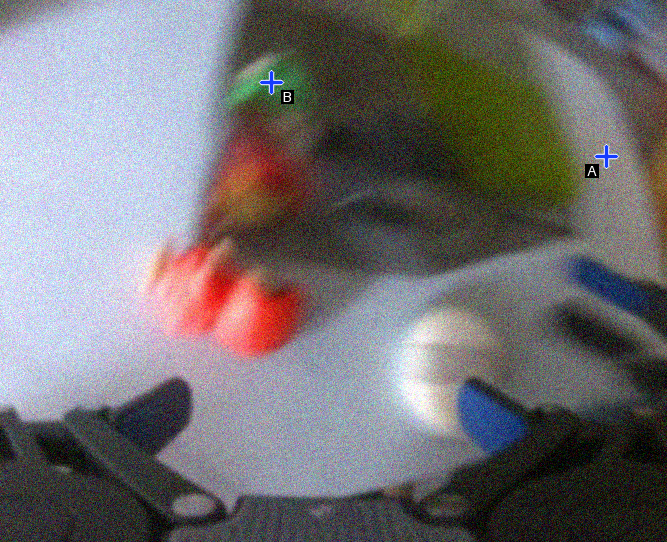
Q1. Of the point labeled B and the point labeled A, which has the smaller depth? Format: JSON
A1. {"result": "point labeled B"}

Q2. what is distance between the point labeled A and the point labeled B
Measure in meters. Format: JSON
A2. {"result_m": 0.598}

